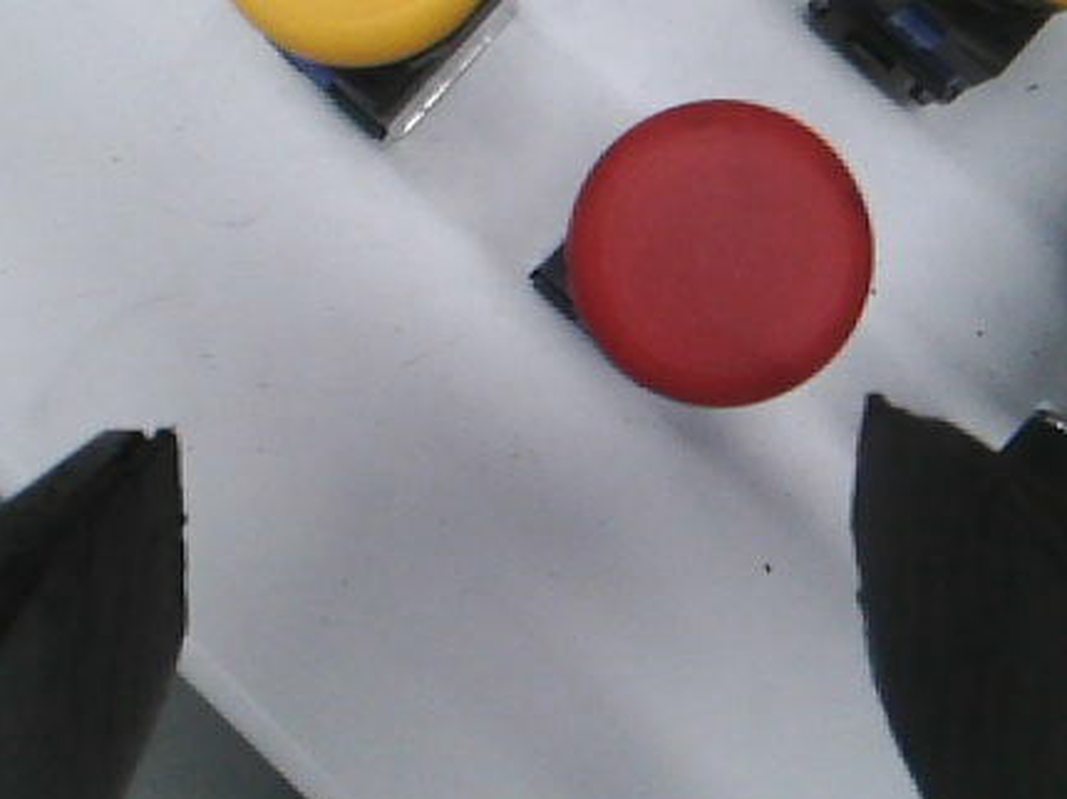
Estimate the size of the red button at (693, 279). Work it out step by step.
Real span ≈ 3.8 cm
Opposite edges: (613, 360), (827, 146)
Span in pixels = √((827 - 613)² + (360 - 146)²) = 303 px
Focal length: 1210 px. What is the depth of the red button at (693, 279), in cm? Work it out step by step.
Depth = focal length × real span / span in pixels = 1210 × 3.8 / 303 = 15.2 cm
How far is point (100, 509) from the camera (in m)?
0.10
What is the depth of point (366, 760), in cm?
21.9
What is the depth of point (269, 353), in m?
0.22
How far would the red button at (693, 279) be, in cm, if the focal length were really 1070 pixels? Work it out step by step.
Depth = focal length × real span / span in pixels = 1070 × 3.8 / 303 = 13.4 cm
